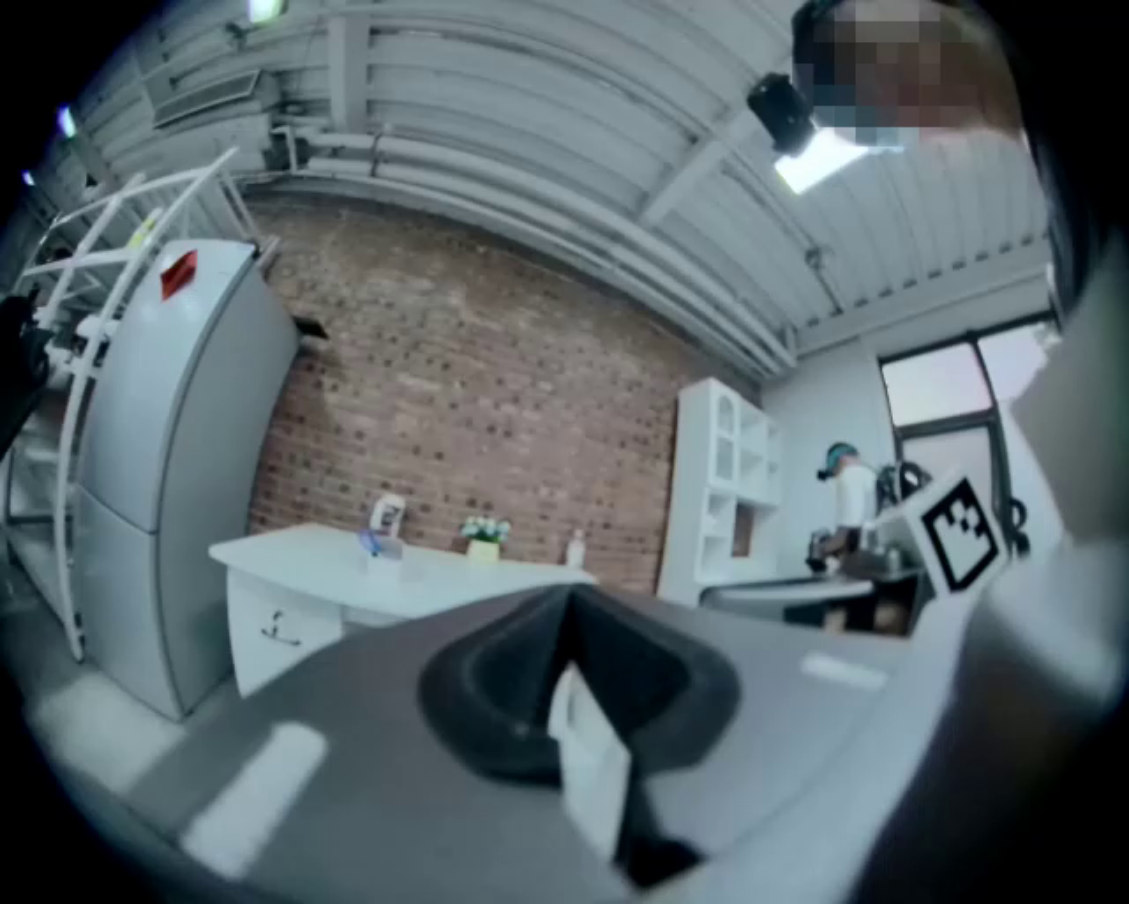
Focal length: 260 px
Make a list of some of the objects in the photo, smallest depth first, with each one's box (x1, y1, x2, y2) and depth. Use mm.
- white bottle: [369, 494, 406, 539]; 879 mm
- potted flower plant: [460, 516, 510, 561]; 1018 mm
- white bottle: [564, 528, 586, 569]; 1182 mm
- white shelf cabinet: [660, 380, 781, 606]; 1447 mm

